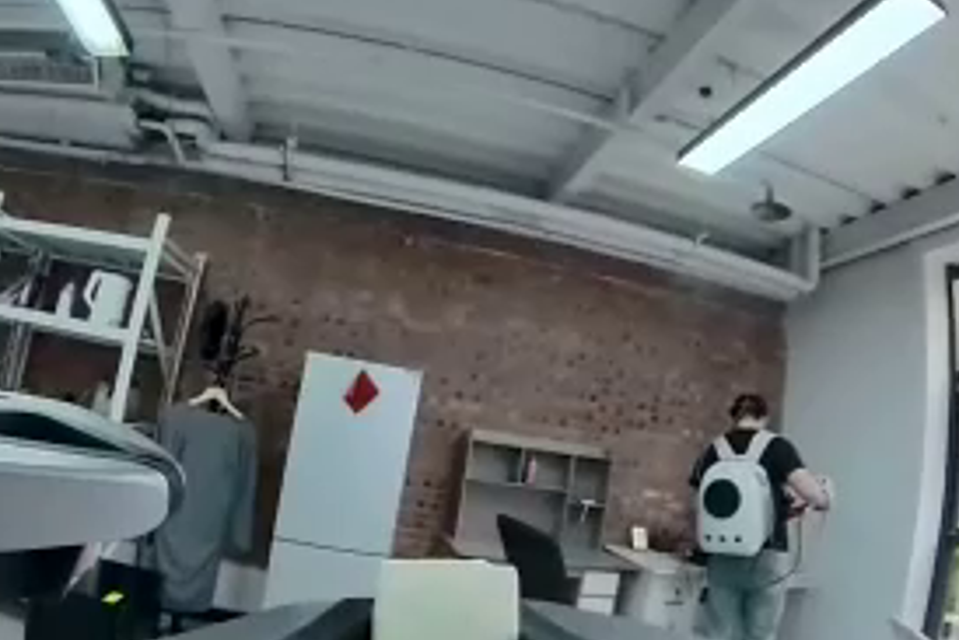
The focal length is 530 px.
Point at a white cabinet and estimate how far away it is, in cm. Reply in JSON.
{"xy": [351, 466], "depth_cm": 231.0}
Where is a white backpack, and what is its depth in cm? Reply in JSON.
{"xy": [733, 491], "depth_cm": 215.2}
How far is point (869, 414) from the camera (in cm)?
258.6
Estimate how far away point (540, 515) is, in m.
2.907
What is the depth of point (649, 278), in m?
3.280
